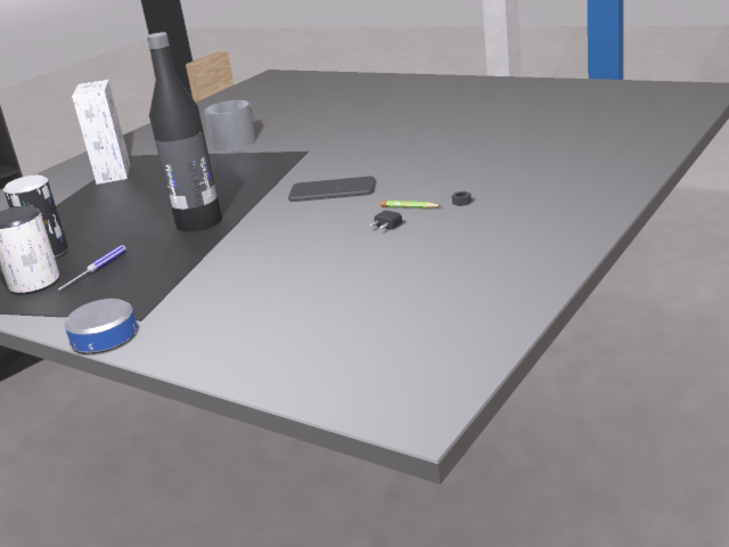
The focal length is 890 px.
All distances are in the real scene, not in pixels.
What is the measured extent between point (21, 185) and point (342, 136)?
646 millimetres

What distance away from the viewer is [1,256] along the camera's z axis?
1247mm

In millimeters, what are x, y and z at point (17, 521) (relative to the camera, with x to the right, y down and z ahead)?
(-773, 552, 1968)

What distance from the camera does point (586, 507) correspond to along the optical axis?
5.876ft

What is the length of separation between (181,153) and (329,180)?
0.276m

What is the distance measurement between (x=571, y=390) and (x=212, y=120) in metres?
1.068

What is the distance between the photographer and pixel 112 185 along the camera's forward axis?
165.6 centimetres

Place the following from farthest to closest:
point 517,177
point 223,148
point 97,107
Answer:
1. point 223,148
2. point 97,107
3. point 517,177

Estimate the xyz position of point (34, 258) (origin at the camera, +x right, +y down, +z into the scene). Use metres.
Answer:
(-0.468, -0.022, 1.252)

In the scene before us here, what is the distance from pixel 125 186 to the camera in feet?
5.381

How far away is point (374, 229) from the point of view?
1.323 m

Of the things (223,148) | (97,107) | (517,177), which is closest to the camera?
(517,177)

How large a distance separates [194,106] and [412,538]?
959 mm

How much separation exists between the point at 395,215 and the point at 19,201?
0.562m

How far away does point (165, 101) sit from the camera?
1.316 metres

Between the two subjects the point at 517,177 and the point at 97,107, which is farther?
the point at 97,107

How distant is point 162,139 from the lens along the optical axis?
1.337 metres

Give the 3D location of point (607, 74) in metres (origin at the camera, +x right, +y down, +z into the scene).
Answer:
(0.693, -0.567, 2.553)

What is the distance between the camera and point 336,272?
1210 millimetres

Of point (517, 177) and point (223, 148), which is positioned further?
point (223, 148)

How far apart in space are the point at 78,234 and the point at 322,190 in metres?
0.409

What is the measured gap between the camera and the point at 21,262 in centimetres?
124.6
